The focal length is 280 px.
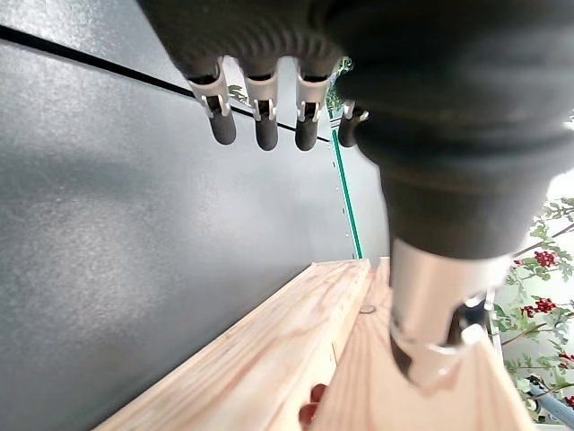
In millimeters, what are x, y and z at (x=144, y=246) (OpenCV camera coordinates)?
(-95, 10, 182)

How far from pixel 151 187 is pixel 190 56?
0.419 feet

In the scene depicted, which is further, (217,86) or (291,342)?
(291,342)

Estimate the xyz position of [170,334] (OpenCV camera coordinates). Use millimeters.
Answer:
(-83, 69, 190)

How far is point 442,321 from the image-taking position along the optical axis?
0.070 m

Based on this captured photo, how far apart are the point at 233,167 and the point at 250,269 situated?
10.4 cm

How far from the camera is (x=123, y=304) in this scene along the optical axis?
0.164 meters

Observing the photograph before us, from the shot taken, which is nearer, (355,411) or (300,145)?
(355,411)

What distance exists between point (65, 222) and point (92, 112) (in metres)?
0.067

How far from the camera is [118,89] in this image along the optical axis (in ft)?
0.591

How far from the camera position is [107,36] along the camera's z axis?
17.4cm

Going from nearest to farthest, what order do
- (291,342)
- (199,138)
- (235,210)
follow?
(291,342)
(199,138)
(235,210)

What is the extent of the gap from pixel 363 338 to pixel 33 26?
25.4 cm

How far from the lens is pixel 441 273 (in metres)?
0.063

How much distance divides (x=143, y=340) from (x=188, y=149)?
14.5 cm

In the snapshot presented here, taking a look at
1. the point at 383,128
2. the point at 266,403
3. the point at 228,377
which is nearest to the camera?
the point at 383,128

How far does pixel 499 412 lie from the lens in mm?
106

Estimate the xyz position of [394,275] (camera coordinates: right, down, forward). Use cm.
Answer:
(2.7, 1.2, 7.5)

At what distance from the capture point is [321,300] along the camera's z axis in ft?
0.878

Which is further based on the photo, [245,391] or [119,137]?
[119,137]

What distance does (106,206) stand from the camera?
16.3 centimetres

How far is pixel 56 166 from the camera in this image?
14.3cm

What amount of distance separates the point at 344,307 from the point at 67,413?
0.190m
